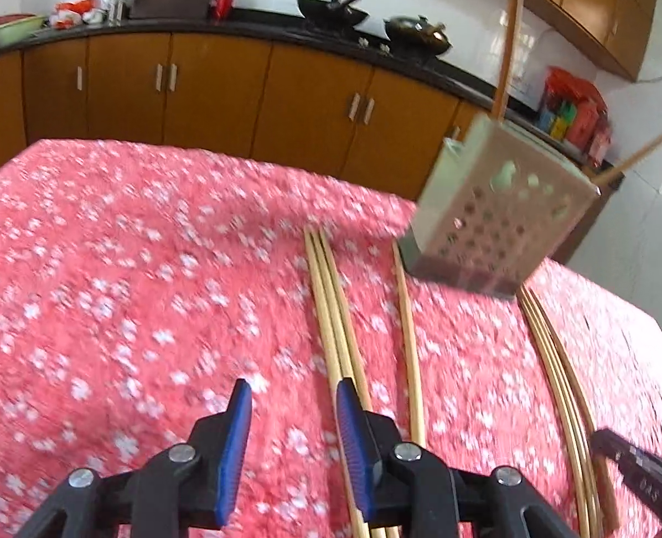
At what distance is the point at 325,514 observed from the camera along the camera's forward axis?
0.124 m

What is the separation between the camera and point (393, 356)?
0.210 meters

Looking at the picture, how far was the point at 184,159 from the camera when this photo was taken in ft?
1.076

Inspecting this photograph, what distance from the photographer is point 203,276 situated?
0.697ft

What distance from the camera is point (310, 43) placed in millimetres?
1062

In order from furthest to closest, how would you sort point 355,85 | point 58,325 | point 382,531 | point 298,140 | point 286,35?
point 298,140, point 355,85, point 286,35, point 58,325, point 382,531

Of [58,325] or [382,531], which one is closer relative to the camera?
[382,531]

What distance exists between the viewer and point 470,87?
5.497 feet

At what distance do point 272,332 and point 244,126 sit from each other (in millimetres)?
1262

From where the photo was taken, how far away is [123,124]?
1157 millimetres

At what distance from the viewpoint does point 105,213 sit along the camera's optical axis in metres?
0.230

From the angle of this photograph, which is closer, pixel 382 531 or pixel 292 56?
pixel 382 531

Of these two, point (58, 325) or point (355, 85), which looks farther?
point (355, 85)

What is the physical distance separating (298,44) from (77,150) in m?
1.046

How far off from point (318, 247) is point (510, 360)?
0.181 m

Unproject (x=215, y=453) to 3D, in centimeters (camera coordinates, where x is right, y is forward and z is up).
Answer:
(-2.8, 7.1, -4.5)

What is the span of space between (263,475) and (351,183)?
1.423m

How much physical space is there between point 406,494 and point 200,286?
0.178 meters

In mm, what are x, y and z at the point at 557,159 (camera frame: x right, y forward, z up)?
(172, 207, 87)

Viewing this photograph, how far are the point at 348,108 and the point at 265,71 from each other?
1.145 ft

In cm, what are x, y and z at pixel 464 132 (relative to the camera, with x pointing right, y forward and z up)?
(58.6, 131.7, 59.9)

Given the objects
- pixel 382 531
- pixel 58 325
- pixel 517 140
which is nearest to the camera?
pixel 382 531

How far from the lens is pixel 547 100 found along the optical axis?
1601 mm
